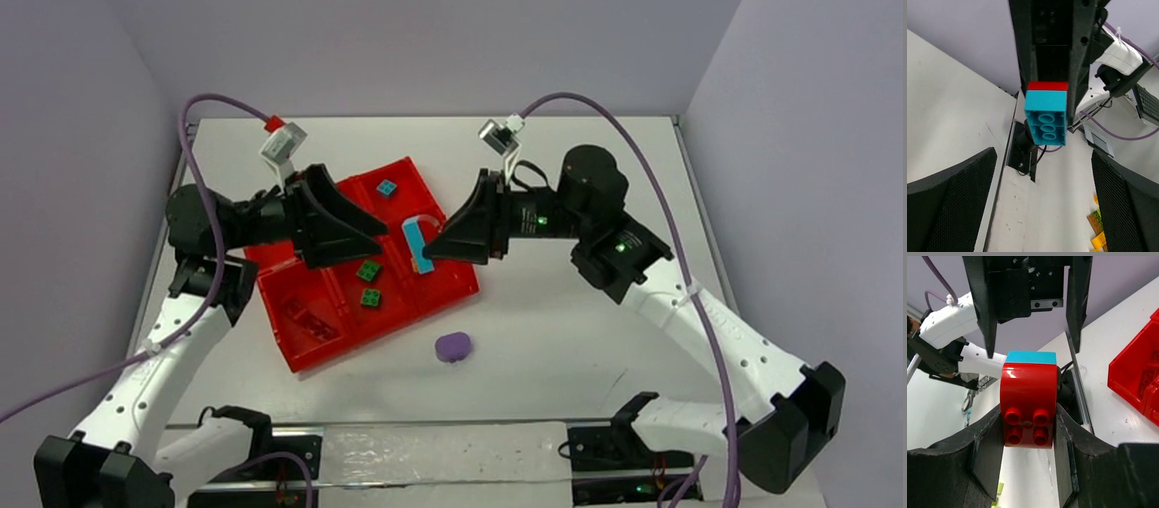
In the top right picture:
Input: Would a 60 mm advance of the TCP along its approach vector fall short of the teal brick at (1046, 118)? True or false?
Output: false
